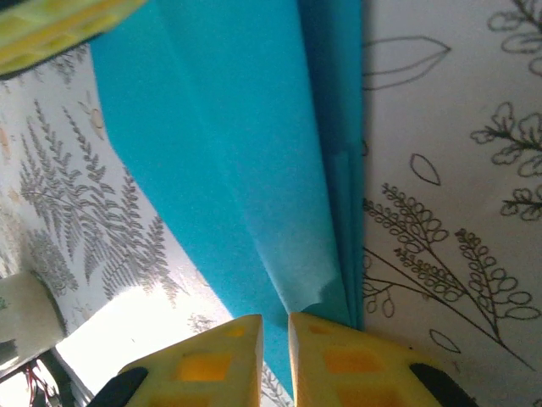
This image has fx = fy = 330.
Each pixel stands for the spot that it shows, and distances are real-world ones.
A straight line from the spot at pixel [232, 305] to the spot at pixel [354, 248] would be 53 mm long.
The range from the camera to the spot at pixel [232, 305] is 109 mm.
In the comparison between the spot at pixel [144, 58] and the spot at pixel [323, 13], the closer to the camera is the spot at pixel [323, 13].
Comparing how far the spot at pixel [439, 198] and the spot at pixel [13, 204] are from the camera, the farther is the spot at pixel [13, 204].
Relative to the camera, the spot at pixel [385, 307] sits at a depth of 75 mm.
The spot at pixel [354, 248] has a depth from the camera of 74 mm.
